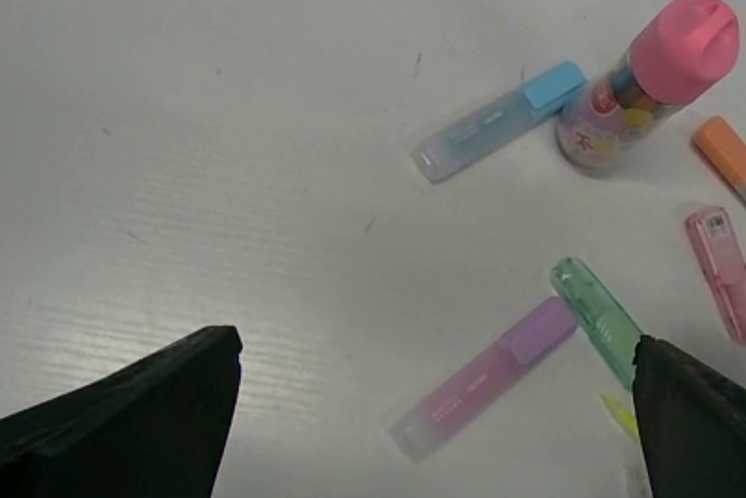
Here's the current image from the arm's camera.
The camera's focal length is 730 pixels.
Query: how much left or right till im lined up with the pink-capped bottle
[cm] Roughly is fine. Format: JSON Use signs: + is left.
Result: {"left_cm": -10}
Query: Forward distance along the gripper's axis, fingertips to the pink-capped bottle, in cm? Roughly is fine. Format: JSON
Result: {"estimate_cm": 19}
